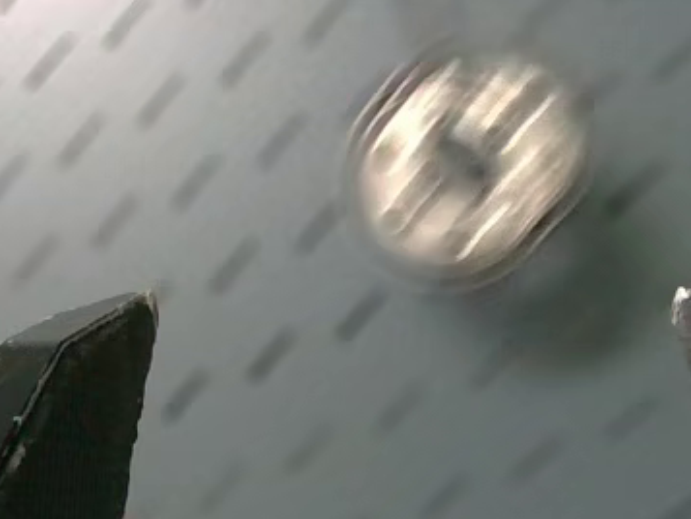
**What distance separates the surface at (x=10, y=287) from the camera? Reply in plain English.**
That's 8.6 inches.

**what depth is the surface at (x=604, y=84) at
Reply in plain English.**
I'd say 7.6 inches.

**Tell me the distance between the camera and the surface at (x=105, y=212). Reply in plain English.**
About 8.6 inches.

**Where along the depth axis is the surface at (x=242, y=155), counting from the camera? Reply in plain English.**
8.3 inches from the camera.

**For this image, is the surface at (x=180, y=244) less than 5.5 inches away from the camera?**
No.

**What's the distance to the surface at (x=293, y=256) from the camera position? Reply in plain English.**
Maybe 7.9 inches.

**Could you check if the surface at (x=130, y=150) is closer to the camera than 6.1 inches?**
No.

